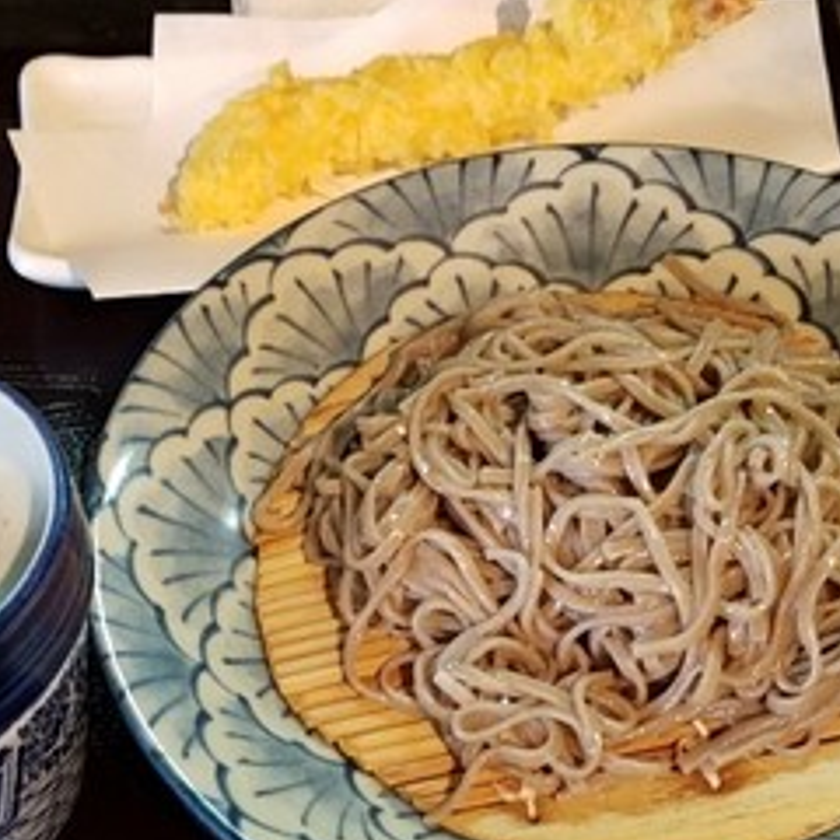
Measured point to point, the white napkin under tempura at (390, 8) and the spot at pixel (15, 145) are 111 mm apart.
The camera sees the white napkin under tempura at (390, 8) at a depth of 724 mm.
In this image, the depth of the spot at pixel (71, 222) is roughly 683 mm.
